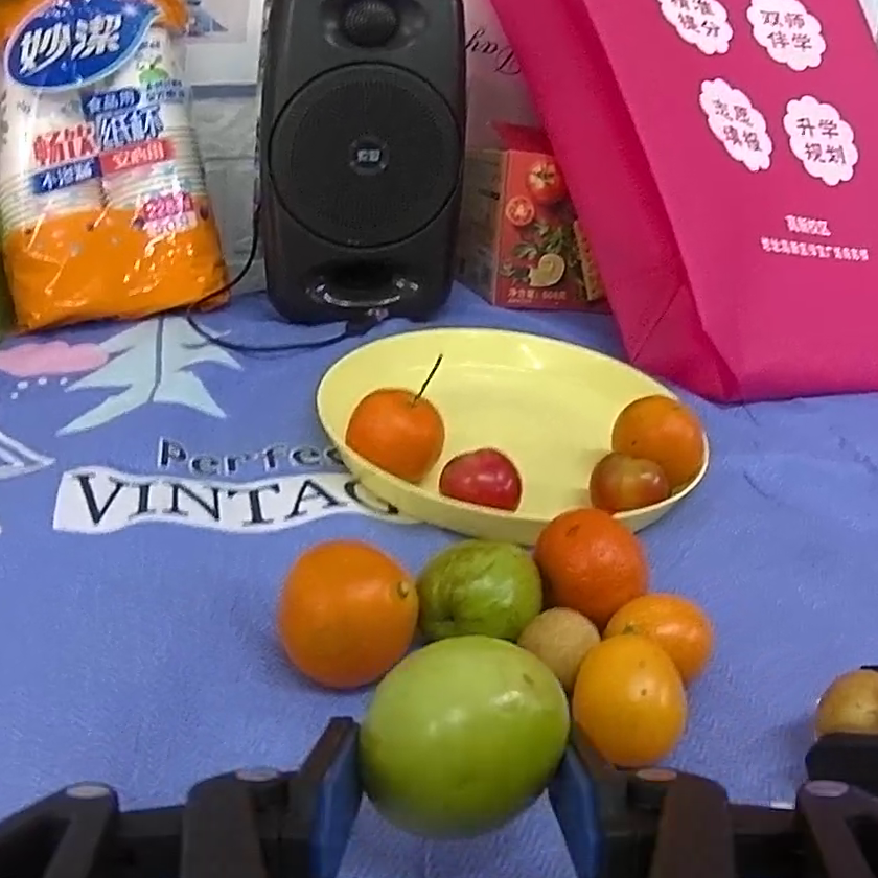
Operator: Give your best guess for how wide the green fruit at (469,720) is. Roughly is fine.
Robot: approximately 3cm
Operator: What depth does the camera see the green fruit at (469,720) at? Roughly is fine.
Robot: approximately 13cm
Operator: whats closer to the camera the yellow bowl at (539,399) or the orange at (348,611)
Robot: the orange
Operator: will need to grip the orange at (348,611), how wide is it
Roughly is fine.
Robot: approximately 4cm
